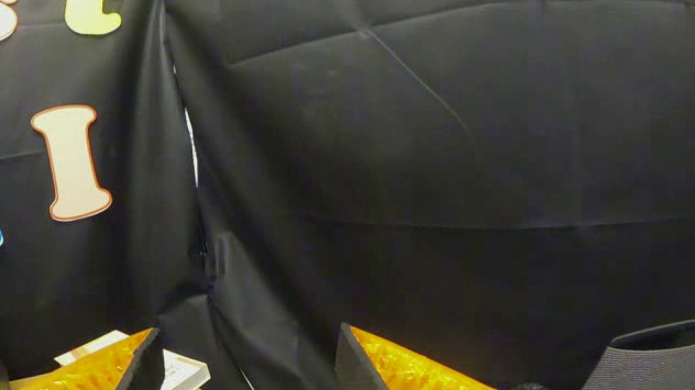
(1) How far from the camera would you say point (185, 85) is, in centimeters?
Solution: 77.9
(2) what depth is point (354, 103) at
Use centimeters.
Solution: 54.5
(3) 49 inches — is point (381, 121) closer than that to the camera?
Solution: Yes.
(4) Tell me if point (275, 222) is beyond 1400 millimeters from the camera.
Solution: No.
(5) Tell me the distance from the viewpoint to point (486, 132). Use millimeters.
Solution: 462
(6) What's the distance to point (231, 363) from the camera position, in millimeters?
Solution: 863
